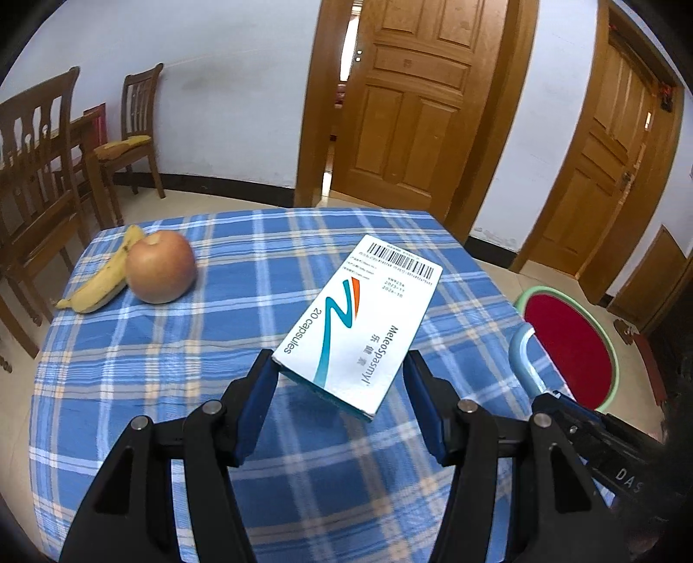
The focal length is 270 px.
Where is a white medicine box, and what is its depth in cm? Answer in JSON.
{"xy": [364, 320], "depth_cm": 11.7}
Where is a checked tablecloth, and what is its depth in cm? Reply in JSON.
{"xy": [173, 368], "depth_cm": 17.3}
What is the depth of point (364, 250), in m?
0.142
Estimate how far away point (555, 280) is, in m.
1.451
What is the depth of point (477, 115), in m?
1.056
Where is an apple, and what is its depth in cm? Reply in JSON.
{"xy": [160, 266], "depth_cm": 18.5}
